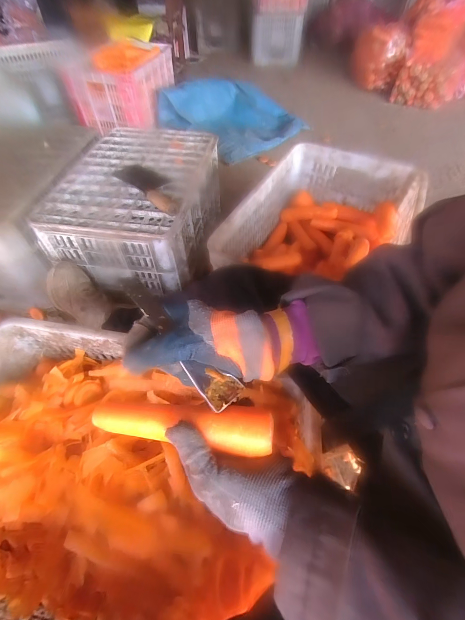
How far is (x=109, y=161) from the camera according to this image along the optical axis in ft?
2.51

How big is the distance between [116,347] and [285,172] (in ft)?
2.12

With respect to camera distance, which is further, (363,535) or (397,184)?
(397,184)

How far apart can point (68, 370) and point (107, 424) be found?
24.9cm

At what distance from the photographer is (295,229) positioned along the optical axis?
33.49 inches

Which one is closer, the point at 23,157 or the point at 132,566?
the point at 132,566

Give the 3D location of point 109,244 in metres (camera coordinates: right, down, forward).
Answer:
(-0.263, -0.140, 0.615)

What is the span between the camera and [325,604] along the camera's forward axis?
18.5 centimetres

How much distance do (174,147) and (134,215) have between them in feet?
0.97

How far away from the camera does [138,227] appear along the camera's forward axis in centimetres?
59.5

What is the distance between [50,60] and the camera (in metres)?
1.55

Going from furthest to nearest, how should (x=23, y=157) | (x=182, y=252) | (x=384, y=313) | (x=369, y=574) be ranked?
(x=23, y=157) > (x=182, y=252) > (x=384, y=313) > (x=369, y=574)

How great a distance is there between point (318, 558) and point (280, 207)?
812mm

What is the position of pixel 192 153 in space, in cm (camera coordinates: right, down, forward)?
(-10.9, -42.7, 78.1)

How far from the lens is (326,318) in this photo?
264mm

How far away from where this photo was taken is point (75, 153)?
2.615ft

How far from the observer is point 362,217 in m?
0.82

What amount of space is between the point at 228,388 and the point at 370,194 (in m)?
0.77

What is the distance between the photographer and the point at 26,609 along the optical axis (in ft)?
1.07

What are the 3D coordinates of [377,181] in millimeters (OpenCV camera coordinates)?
(390, -345, 773)

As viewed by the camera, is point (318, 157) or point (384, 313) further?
point (318, 157)

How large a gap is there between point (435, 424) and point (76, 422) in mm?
460

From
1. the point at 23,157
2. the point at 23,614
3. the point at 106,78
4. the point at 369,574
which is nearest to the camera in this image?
the point at 369,574
